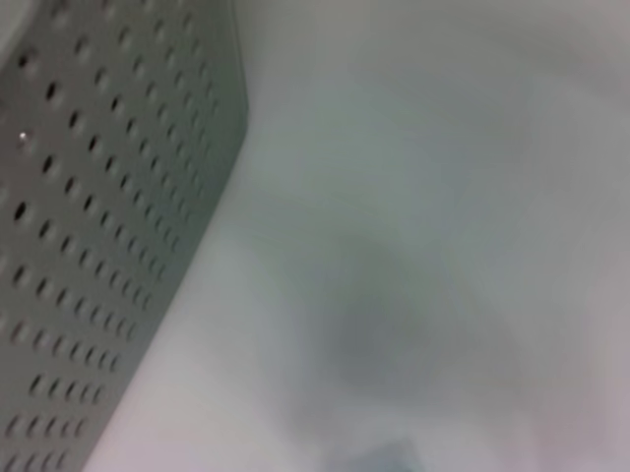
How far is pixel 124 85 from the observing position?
13.0cm

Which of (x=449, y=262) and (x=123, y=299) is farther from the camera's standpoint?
(x=449, y=262)

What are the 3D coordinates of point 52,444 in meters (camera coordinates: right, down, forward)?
(-0.070, 0.056, 0.165)

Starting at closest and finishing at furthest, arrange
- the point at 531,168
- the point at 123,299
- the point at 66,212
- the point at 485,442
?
the point at 66,212 < the point at 123,299 < the point at 485,442 < the point at 531,168

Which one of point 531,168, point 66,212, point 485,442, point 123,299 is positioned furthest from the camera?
point 531,168

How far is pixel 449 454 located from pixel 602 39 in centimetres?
18.3

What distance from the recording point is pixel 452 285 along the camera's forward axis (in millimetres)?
228

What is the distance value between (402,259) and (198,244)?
0.078m

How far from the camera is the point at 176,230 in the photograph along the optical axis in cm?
19.5

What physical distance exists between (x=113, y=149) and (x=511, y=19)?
19.5 cm

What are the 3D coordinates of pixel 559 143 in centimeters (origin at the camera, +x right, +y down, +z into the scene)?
(10.1, -3.9, 24.3)

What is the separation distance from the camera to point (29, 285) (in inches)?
4.87

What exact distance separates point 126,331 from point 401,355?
98mm

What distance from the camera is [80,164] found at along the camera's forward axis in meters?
0.125

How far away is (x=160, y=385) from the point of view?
21.9 cm

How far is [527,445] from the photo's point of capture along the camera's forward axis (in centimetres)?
21.2

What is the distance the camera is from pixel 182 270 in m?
0.217

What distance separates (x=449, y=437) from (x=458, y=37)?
6.41 inches

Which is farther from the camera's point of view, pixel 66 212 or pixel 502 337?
pixel 502 337

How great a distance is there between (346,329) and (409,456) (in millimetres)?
49

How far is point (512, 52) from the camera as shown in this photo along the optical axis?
25.5 centimetres

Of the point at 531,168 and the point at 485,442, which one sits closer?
the point at 485,442

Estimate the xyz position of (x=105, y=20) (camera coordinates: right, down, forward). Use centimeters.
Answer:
(-3.8, -4.1, 11.3)
